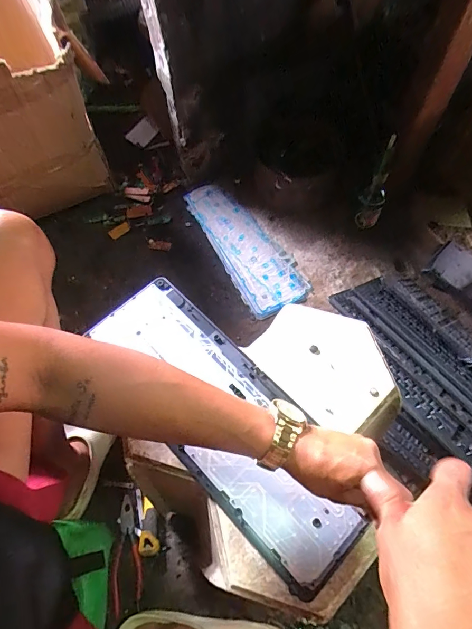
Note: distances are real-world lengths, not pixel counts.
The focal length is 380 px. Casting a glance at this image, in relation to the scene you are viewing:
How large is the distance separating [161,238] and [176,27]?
0.427m

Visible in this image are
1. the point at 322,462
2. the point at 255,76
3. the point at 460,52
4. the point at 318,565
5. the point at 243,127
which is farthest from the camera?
the point at 243,127

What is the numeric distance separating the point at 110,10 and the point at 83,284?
575 mm

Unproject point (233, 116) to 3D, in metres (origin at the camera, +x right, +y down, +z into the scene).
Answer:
(-0.005, -0.448, 0.867)

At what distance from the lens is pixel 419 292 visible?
83.0 centimetres

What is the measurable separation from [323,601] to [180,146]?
0.896m

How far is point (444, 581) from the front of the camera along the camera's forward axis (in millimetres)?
211

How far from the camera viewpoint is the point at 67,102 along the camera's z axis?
70.3 cm

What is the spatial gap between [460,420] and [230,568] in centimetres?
48.2

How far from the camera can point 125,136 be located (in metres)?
1.023

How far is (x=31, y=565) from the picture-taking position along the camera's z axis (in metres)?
0.392

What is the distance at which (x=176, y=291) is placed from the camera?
0.610 meters

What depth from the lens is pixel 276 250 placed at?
0.937 m

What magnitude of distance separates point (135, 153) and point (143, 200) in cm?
18.0

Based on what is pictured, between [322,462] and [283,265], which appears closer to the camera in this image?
[322,462]

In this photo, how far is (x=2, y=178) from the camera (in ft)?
2.431

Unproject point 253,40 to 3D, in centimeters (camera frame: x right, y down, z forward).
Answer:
(3.5, -54.6, 76.5)

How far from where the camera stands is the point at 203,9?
653 millimetres

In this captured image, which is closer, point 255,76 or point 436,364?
point 436,364

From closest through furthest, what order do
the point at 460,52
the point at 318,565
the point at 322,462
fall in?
the point at 322,462
the point at 318,565
the point at 460,52

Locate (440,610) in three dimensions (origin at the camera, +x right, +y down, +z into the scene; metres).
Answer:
(0.107, 0.155, 0.201)

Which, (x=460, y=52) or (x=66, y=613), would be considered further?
(x=460, y=52)

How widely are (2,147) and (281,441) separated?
0.711 meters
